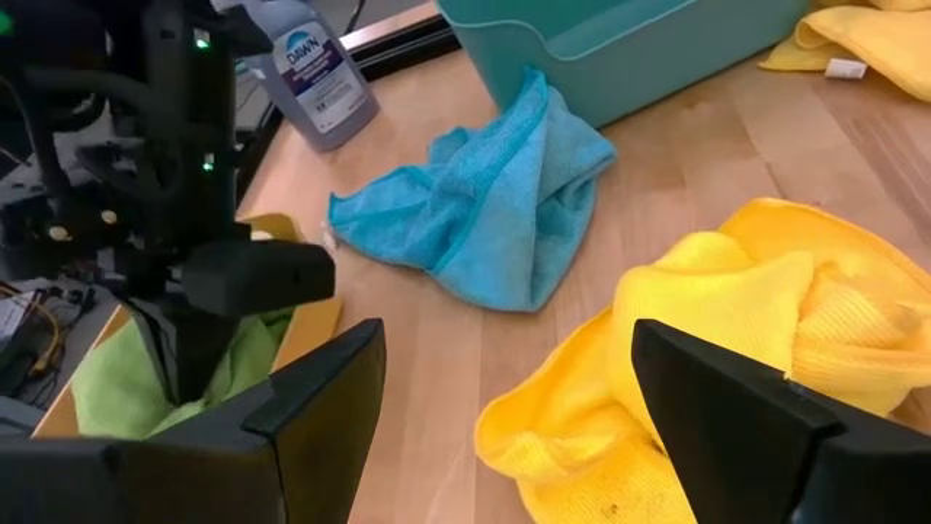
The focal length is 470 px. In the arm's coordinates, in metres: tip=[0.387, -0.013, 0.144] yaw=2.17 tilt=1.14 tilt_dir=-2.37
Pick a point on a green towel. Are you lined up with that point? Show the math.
Green towel: at (124, 409)
Spot straight below the gripper: (604, 510)
Offset right in the picture ≈ -0.245 m
Offset up in the picture ≈ 0.060 m
Picture right, in the arm's axes = (cos(yaw), sin(yaw)) = (cos(2.17), sin(2.17)) = (-0.564, 0.826)
Picture up, in the arm's axes = (-sin(yaw), cos(yaw)) = (-0.826, -0.564)
Move = offset right × picture right + offset up × picture up = -0.245 × (-0.564, 0.826) + 0.060 × (-0.826, -0.564) = (0.089, -0.236) m
Goal = tip + move = (0.387, -0.013) + (0.089, -0.236) = (0.476, -0.249) m
Distance to move = √(0.089² + (-0.236)²) = 0.252 m
Lined up (within 0.02 m)? 0.252 ≥ 0.02, so no
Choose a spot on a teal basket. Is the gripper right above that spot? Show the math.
Teal basket: at (621, 51)
Spot straight below the gripper: (604, 510)
Offset right in the picture ≈ 0.076 m
Offset up in the picture ≈ 0.270 m
Picture right, in the arm's axes = (cos(yaw), sin(yaw)) = (cos(2.17), sin(2.17)) = (-0.564, 0.826)
Picture up, in the arm's axes = (-sin(yaw), cos(yaw)) = (-0.826, -0.564)
Move = offset right × picture right + offset up × picture up = 0.076 × (-0.564, 0.826) + 0.270 × (-0.826, -0.564) = (-0.266, -0.090) m
Goal = tip + move = (0.387, -0.013) + (-0.266, -0.090) = (0.121, -0.103) m
Distance to move = √((-0.266)² + (-0.090)²) = 0.281 m
Lined up (within 0.02 m)? 0.281 ≥ 0.02, so no
